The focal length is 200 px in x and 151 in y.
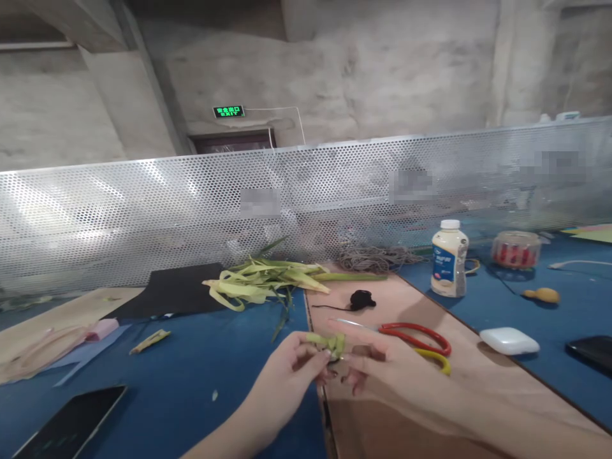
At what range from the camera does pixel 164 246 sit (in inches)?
25.08

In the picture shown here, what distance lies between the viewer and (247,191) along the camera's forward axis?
1.975ft

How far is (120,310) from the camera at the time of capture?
521 mm

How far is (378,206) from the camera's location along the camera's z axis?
0.654m

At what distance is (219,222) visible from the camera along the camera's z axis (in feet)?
2.068

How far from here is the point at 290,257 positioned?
2.247 ft

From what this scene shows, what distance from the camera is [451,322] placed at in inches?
14.25

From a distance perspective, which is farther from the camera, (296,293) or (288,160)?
(288,160)

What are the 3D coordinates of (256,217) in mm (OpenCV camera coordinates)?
(-155, -51, 633)

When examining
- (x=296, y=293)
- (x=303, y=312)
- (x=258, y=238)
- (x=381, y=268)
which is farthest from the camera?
(x=258, y=238)

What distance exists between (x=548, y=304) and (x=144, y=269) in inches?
40.59

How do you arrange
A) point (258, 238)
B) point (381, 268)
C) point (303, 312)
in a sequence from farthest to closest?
point (258, 238) > point (381, 268) > point (303, 312)

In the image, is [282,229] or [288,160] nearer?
[288,160]

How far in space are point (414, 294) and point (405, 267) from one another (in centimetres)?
13.7

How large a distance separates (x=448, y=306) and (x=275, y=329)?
35.5 cm

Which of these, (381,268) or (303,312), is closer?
(303,312)

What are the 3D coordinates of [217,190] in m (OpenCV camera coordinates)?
(-0.265, -0.156, 0.601)

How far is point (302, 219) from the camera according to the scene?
2.115 ft

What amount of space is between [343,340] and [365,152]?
0.612 metres

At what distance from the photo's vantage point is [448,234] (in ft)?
1.302

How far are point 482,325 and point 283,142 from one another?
255.7cm

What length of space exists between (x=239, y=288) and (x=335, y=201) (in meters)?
0.425

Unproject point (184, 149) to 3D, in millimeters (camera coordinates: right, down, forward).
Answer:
(-1340, -1180, 2223)
